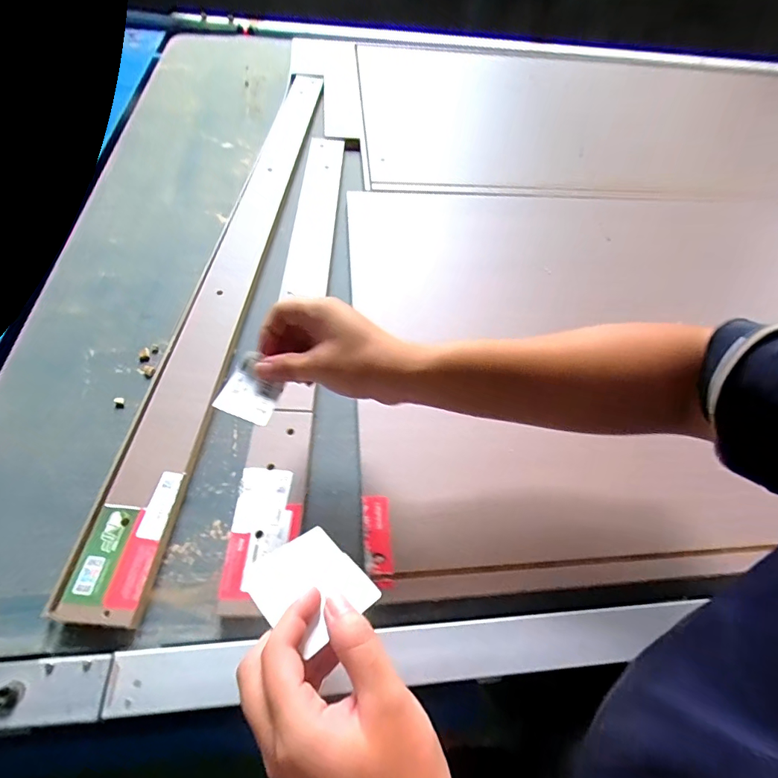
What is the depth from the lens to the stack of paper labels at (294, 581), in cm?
27.7
